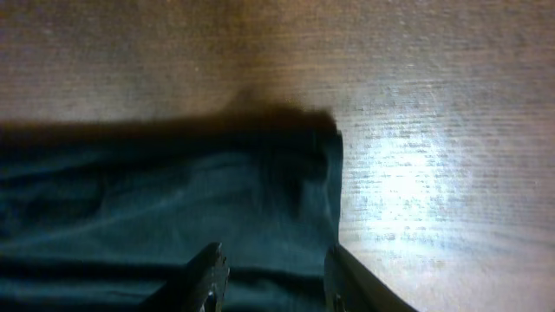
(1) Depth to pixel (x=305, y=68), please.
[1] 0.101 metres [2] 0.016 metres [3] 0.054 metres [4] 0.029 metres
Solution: [1] 0.101 metres
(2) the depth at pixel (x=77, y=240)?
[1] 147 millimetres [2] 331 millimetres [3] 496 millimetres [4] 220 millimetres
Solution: [1] 147 millimetres
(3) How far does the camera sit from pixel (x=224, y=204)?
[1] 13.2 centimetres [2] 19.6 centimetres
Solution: [1] 13.2 centimetres
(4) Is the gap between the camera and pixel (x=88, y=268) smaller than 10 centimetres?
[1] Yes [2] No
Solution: [2] No
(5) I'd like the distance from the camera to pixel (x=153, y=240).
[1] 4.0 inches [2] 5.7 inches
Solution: [2] 5.7 inches
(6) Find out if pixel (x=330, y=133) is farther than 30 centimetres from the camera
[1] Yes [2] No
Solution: [2] No
